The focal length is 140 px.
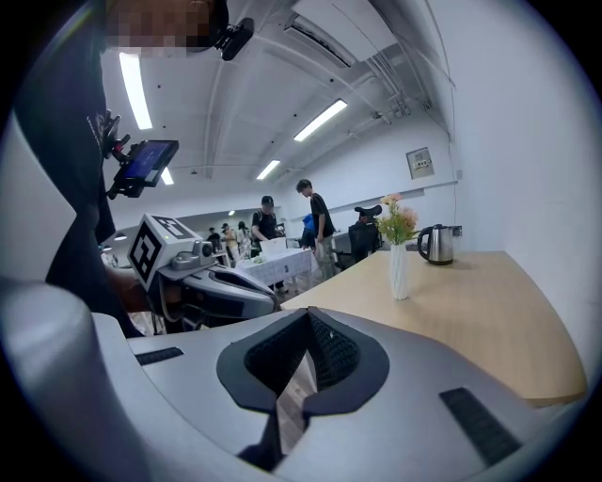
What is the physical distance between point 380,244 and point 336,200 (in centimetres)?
169.6

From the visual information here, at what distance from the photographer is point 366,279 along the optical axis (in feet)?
2.329

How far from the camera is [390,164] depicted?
2510mm

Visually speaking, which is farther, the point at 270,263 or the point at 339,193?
the point at 339,193

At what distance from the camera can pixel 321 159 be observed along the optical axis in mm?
3848

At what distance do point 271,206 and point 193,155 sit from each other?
10.495 ft

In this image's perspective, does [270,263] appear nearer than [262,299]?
No

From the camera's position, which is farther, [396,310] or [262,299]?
[396,310]

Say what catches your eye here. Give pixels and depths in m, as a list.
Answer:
- steel kettle (435, 244): 0.642 m

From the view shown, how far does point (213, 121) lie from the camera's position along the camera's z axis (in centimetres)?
195.6

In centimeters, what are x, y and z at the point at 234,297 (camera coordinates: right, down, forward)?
(-8.0, 6.0, 13.9)

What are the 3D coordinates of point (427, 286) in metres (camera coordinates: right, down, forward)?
(0.496, 0.186, 0.476)

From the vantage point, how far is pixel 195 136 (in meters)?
2.230

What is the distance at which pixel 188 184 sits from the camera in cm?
375.5

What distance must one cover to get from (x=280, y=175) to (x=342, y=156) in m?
2.510

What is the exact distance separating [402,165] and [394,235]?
9.536 feet

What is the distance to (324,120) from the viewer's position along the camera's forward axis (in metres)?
1.926

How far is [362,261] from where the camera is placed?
1.022 meters
